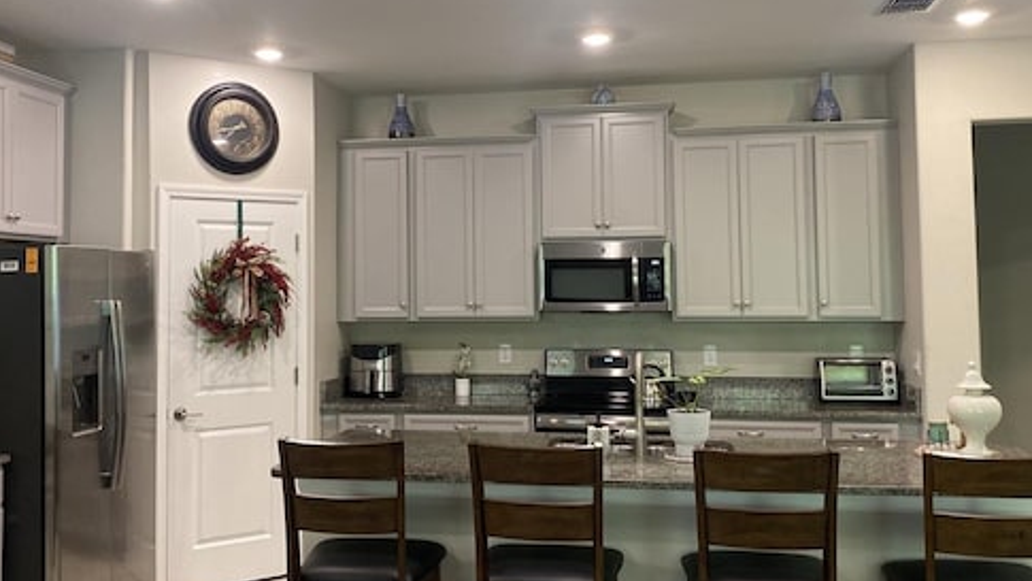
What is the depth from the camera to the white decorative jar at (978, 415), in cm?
331.8
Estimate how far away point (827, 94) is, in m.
5.703
